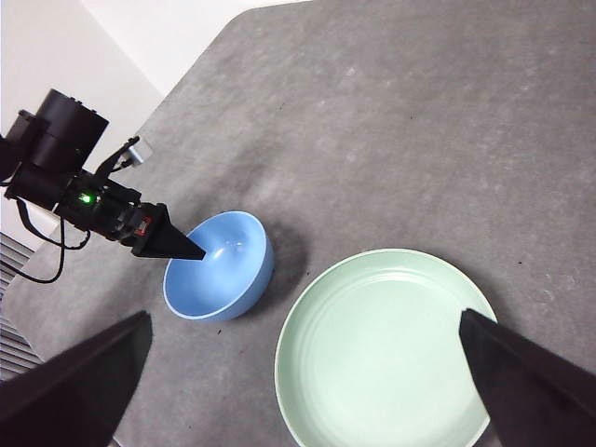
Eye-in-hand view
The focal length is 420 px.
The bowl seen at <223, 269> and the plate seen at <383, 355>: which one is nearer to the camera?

plate

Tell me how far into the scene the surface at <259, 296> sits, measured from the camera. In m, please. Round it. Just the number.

0.46

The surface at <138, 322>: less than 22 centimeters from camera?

yes

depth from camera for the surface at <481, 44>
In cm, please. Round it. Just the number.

57

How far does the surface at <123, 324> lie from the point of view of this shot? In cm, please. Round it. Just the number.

11

